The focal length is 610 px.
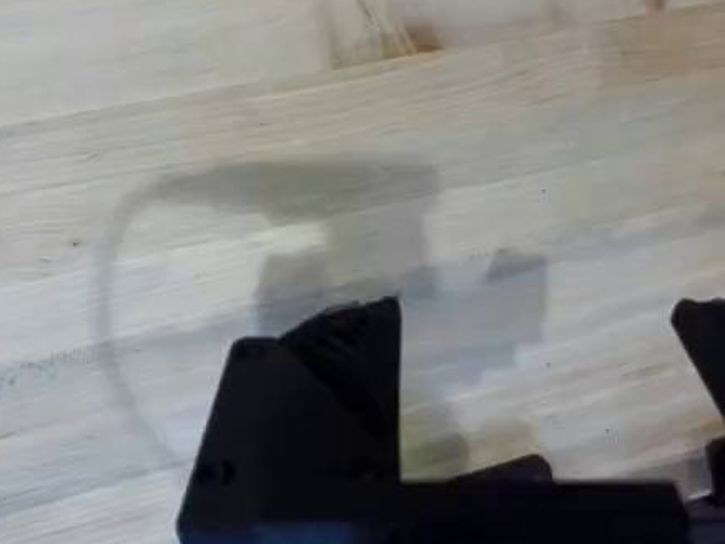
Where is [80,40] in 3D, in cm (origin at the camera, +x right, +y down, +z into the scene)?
(-16.7, -13.7, 37.1)

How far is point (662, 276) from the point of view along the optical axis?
42.7 centimetres

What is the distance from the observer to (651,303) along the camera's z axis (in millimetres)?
428

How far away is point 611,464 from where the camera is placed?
0.437 meters

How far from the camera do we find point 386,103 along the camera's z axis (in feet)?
1.292

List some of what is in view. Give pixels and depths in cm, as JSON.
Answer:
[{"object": "pale plank table", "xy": [406, 113], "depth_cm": 39.6}]

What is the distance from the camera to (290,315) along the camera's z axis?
15.77 inches

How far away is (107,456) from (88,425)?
2.3 cm

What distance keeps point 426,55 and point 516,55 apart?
2.43 inches

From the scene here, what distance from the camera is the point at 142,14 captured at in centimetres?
37.3

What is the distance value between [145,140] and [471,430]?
11.27 inches

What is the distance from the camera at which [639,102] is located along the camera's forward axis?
1.355 feet

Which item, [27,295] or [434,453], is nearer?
[27,295]

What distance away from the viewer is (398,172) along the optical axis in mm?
399

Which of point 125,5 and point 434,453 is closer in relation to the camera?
point 125,5

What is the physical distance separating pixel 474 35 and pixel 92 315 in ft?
0.993

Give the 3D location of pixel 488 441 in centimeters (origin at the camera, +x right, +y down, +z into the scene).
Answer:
(8.9, 12.0, 42.3)
